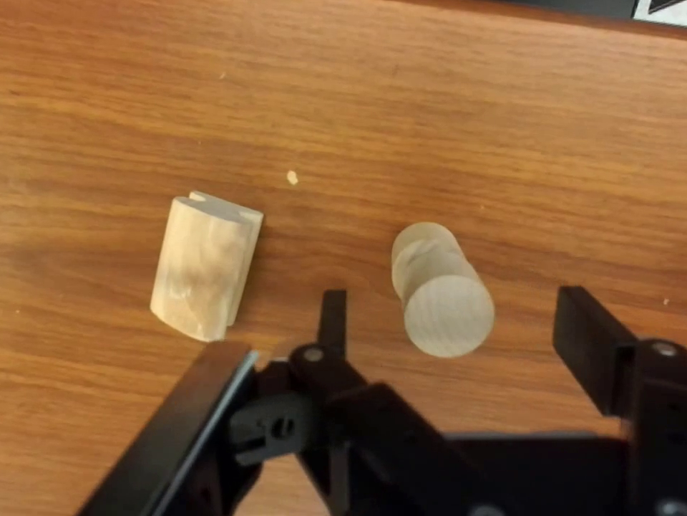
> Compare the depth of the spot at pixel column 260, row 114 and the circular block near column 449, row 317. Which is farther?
The spot at pixel column 260, row 114.
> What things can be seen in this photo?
Two pale wooden pieces on a brown wood-grain surface, a small light-coloured speck, and parts of a black gripper.
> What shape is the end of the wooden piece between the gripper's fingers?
Round, like a circle
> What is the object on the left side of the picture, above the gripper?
It is a small, pale wooden block with a curved face and a groove in its end.
